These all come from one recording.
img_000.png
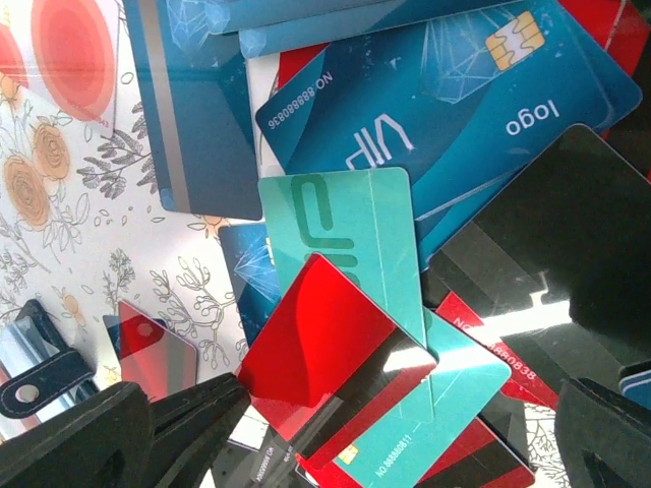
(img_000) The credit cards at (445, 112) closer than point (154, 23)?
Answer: yes
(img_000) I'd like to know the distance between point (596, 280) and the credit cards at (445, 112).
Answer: It's about 2.2 inches.
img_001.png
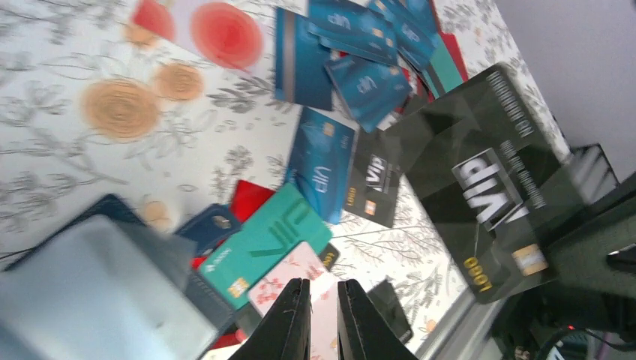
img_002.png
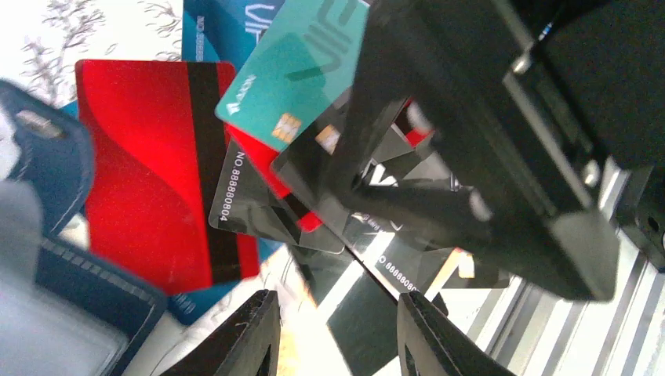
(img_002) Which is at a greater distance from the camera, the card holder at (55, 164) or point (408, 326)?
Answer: Probably the card holder at (55, 164).
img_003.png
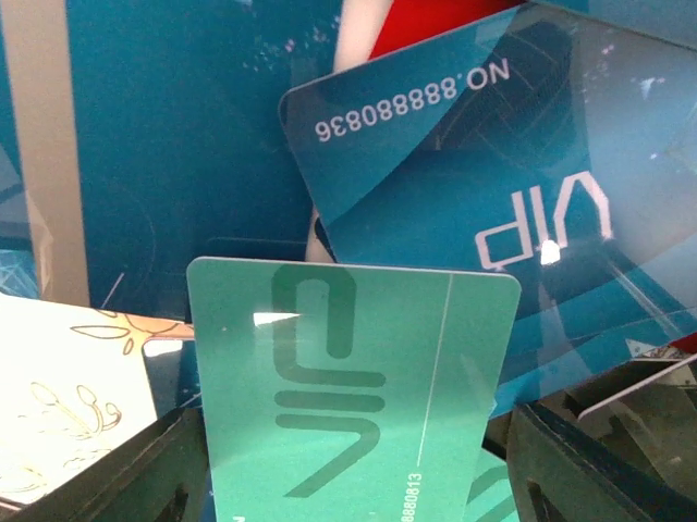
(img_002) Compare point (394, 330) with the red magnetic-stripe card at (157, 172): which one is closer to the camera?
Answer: The red magnetic-stripe card at (157, 172) is closest.
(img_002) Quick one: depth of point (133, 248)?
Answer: 4.5 inches, roughly.
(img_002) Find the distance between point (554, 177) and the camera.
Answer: Its depth is about 2.1 inches.
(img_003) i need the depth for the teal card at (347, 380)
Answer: Somewhere near 3.4 inches.
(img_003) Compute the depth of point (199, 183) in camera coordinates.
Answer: Around 2.9 inches.
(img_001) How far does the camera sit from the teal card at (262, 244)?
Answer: Its depth is about 8.6 inches.
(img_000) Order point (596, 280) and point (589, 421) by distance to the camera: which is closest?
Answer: Point (589, 421) is the nearer one.
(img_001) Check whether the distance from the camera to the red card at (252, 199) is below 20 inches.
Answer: yes
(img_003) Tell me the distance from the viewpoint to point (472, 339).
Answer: 3.2 inches from the camera.
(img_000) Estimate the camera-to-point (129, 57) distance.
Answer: 6.6 inches, roughly.
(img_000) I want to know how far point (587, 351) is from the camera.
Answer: The camera is 4.3 inches from point (587, 351).
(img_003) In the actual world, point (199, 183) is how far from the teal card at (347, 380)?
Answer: About 1.7 inches.
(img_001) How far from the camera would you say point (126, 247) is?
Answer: Around 6.7 inches.
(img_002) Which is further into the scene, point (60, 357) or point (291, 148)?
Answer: That would be point (291, 148).
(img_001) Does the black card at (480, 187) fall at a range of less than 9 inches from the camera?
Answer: yes
